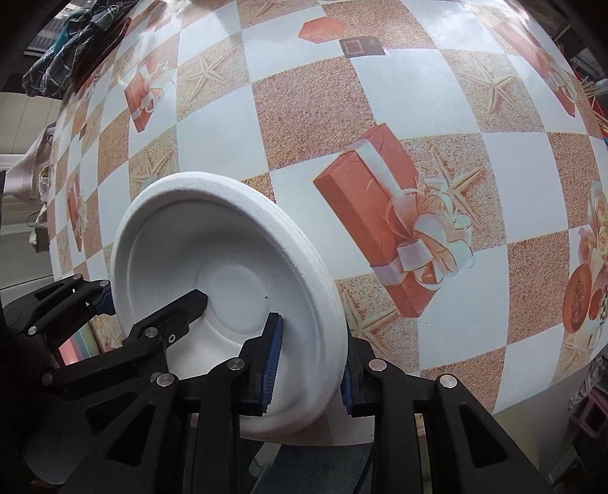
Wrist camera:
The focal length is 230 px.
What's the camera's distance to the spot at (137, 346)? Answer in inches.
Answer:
3.0in.
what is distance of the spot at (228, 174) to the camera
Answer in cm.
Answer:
12.3cm.
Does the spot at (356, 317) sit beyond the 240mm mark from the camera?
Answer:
No.
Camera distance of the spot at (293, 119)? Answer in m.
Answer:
0.110m.
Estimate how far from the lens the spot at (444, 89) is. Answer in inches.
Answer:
3.5in.
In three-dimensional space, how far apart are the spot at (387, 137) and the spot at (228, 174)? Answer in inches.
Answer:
3.5in.
